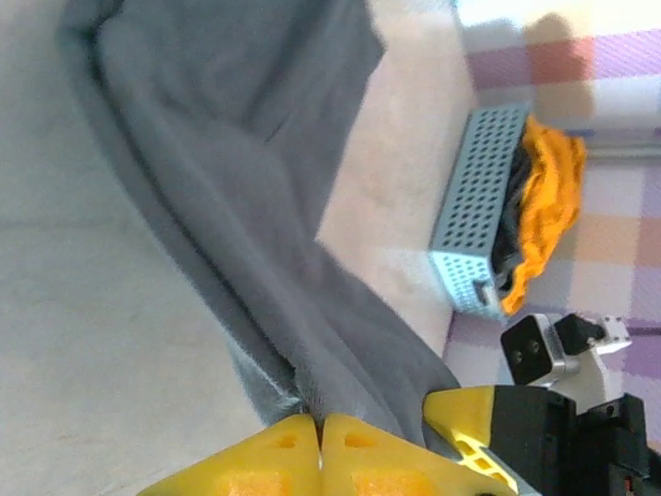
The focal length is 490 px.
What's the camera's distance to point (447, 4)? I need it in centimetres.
Maybe 64.9 cm.
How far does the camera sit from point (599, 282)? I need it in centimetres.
Point (599, 282) sits about 80.1 cm away.
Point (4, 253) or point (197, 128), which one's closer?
Point (4, 253) is nearer.
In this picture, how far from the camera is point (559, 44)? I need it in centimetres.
Approximately 70.3 cm.
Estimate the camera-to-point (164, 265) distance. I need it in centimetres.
That's 28.2 cm.
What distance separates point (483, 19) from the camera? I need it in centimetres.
About 69.6 cm.
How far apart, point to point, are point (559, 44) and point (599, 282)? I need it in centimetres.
It comes to 37.7 cm.
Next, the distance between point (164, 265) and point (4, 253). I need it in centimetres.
Roughly 8.9 cm in a straight line.
